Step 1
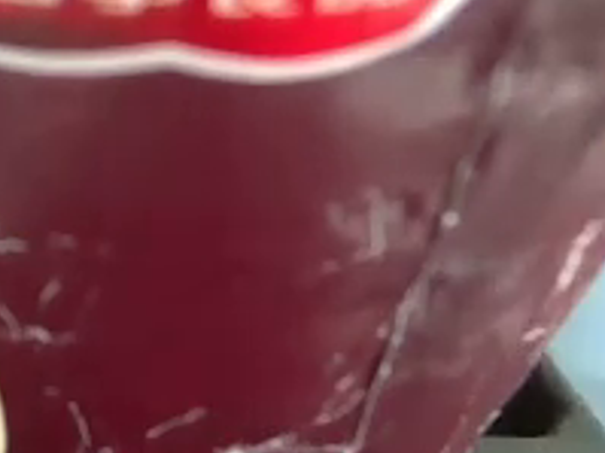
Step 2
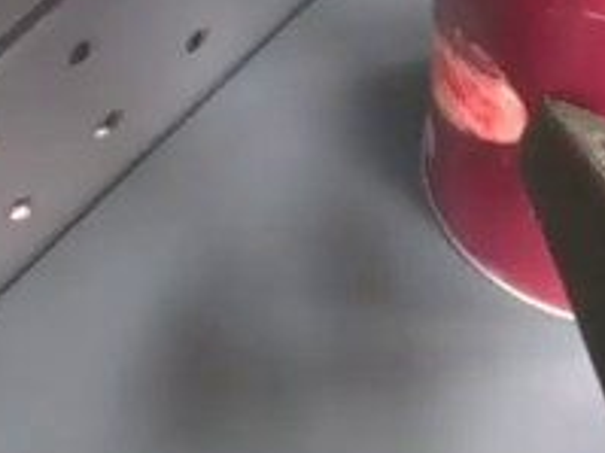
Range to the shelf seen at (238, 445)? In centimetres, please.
18.2 centimeters

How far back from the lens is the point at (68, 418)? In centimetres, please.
18.5 centimeters

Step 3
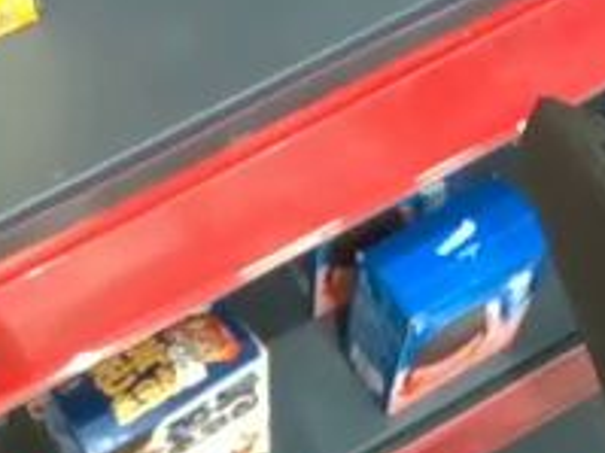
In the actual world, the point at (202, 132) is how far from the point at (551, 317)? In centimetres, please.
49.0 centimeters

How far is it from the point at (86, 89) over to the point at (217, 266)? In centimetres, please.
6.1 centimeters

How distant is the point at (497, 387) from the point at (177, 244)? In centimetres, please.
45.3 centimeters

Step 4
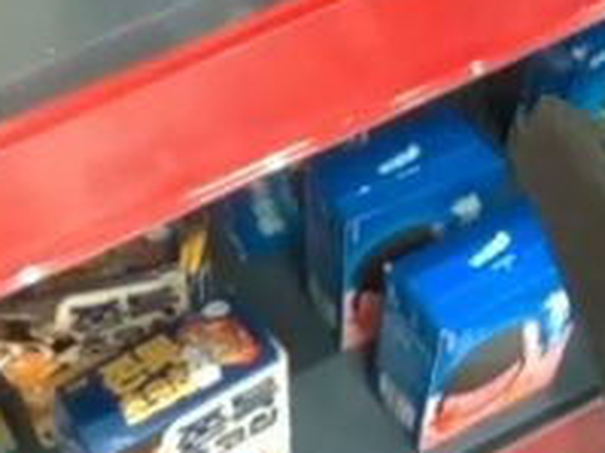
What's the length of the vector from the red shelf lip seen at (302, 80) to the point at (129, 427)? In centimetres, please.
24.6 centimeters

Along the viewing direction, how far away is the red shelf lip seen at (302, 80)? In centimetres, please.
26.5 centimeters

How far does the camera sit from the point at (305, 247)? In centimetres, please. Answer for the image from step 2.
19.9 centimeters

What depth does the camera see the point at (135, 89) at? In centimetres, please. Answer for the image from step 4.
24.2 centimeters

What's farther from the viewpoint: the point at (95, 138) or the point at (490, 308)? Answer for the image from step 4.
the point at (490, 308)

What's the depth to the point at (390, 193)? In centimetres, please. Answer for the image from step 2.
20.5 centimeters

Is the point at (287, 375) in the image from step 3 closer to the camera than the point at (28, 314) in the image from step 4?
no

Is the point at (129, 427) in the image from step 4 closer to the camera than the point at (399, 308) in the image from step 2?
no

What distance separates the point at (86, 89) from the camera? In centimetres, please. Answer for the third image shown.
27.0 centimeters

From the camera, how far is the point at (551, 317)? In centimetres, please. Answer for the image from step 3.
71.1 centimeters

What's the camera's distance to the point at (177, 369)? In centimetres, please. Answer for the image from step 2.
18.9 centimeters

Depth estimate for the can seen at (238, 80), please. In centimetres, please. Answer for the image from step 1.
3.7 centimeters

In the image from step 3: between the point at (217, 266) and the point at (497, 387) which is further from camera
the point at (497, 387)

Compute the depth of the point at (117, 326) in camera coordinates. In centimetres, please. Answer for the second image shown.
19.3 centimeters

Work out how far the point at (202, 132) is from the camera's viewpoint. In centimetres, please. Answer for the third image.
26.4 centimeters

